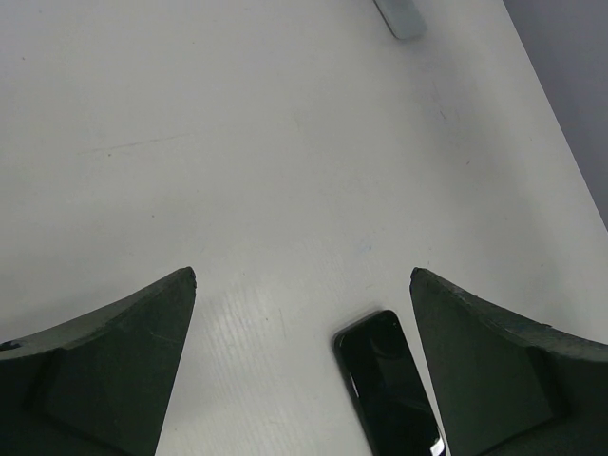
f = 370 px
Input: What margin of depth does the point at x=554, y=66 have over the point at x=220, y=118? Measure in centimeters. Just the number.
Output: 32.6
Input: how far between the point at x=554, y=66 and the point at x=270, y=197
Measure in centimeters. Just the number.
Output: 61.9
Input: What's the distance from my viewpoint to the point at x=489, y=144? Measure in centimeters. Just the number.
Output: 50.1
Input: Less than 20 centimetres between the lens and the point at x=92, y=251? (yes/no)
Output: no
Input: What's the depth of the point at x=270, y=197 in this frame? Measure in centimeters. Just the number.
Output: 31.9
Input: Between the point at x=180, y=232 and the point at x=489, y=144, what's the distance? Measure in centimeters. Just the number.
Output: 42.7
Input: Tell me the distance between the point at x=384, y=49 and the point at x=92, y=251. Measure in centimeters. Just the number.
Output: 38.3
